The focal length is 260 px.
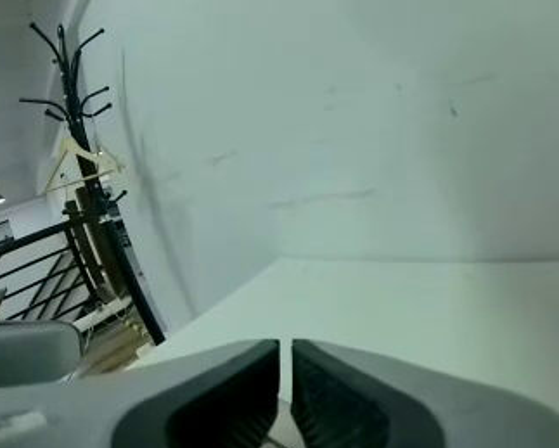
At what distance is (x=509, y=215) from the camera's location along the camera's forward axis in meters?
0.342

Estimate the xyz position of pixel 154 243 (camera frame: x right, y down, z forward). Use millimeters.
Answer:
(-613, 99, 1217)

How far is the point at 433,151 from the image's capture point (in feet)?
1.274

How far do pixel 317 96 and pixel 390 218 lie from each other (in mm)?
281

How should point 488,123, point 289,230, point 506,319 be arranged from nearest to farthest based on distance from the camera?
point 506,319 → point 488,123 → point 289,230

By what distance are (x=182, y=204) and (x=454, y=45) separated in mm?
906

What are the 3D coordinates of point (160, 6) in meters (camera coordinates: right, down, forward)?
(-0.404, -0.724, 0.662)

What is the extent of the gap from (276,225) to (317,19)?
18.79 inches

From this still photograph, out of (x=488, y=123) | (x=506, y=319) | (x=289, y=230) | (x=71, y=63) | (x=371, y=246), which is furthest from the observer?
(x=71, y=63)

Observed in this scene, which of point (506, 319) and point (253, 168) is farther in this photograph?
point (253, 168)

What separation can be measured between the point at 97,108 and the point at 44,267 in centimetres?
268.3

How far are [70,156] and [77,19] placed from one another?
3.747ft

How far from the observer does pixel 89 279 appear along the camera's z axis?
2579mm

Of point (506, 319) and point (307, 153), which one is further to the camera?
point (307, 153)

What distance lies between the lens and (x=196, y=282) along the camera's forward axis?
42.04 inches

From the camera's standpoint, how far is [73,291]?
264.7 centimetres

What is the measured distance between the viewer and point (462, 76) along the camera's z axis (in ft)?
1.042

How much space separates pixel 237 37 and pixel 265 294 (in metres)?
0.598

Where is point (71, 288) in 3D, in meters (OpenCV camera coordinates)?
(-2.408, 0.777, 2.549)

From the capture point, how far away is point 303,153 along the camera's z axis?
1.784 feet

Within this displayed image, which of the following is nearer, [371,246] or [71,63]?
[371,246]

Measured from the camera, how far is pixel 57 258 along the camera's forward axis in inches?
104.48

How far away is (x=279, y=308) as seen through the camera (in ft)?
1.534
